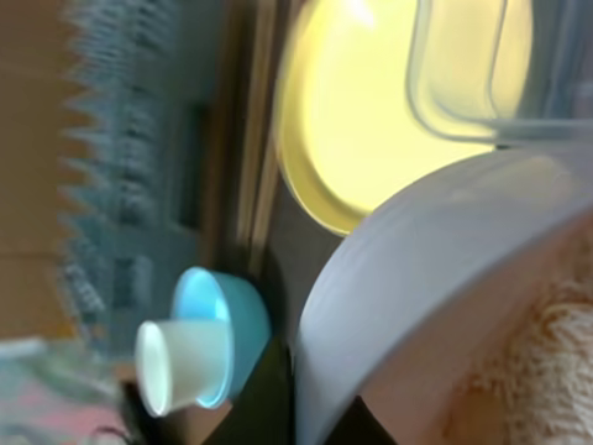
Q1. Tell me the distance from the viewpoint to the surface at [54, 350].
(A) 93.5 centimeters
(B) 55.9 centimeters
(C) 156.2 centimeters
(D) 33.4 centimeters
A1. A

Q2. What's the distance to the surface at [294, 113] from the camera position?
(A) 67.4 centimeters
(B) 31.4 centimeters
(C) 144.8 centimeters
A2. B

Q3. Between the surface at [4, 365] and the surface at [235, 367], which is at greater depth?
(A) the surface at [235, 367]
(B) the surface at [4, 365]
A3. B

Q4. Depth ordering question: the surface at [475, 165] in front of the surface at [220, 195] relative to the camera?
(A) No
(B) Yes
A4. B

